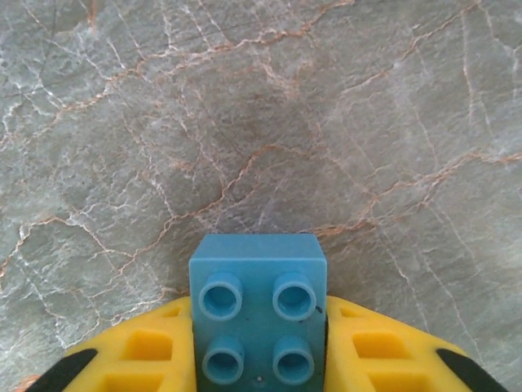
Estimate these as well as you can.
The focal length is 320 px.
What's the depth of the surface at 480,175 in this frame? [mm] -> I'd say 87 mm.
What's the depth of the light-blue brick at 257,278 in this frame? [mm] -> I'd say 72 mm.
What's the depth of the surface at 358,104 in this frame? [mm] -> I'd say 84 mm.
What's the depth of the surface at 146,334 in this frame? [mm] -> I'd say 70 mm.
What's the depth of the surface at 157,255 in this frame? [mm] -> I'd say 92 mm.
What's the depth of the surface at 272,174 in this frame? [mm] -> I'd say 88 mm.
